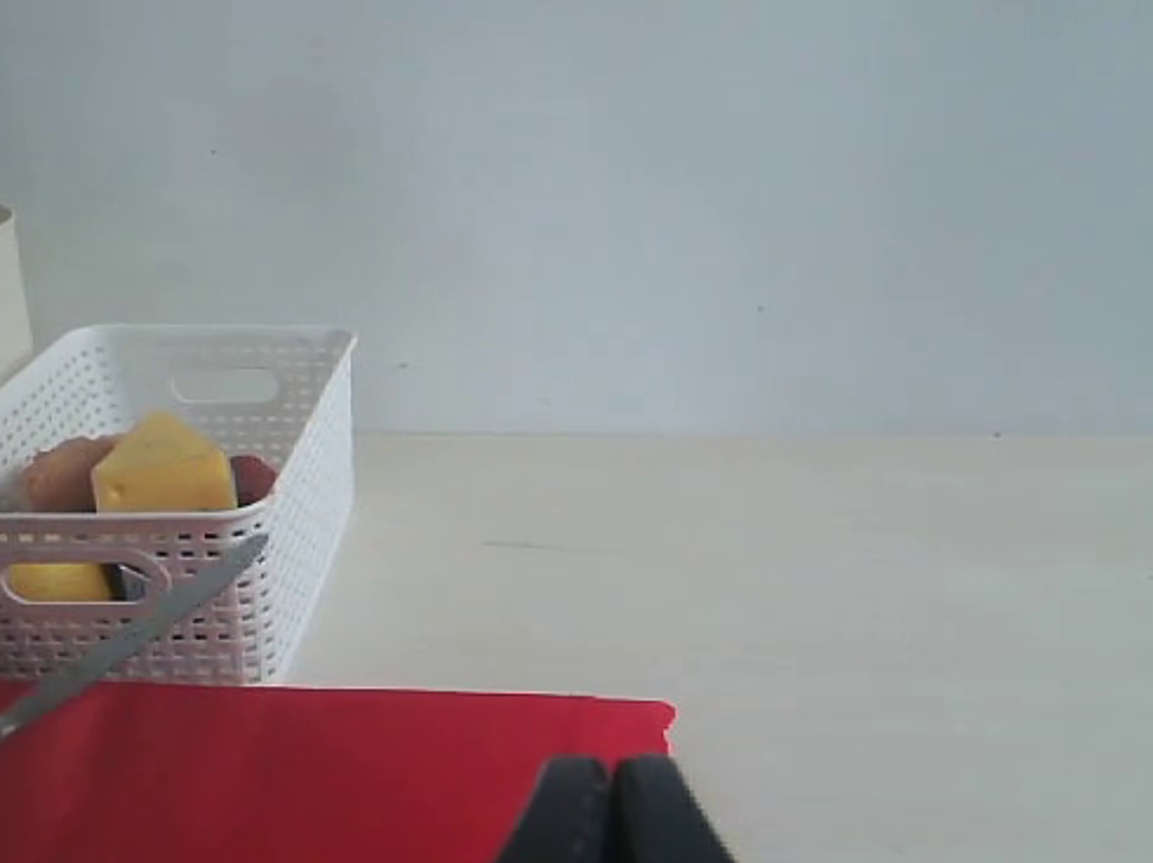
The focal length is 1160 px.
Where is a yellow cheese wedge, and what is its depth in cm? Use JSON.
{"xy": [165, 469], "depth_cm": 46.6}
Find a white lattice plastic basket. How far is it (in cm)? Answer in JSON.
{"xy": [264, 389], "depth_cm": 62.1}
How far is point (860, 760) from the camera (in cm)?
43.9
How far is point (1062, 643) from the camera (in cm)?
50.9
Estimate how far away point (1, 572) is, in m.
0.429
